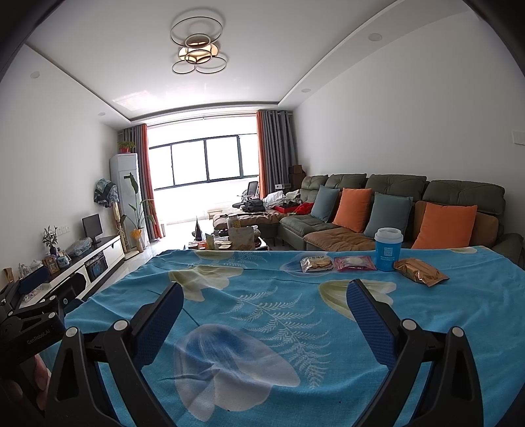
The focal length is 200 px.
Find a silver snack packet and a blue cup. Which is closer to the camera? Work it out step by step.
Silver snack packet: pixel (317, 264), depth ≈ 38.4 cm
Blue cup: pixel (388, 249), depth ≈ 32.5 cm
Depths: 32.5 < 38.4
Closer: blue cup
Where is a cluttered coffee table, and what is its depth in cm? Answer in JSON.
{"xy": [230, 241], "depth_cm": 125.0}
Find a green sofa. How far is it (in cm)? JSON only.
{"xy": [396, 186], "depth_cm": 142.4}
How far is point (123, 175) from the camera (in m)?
2.78
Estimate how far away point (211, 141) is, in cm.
423.3
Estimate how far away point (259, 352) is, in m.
0.20
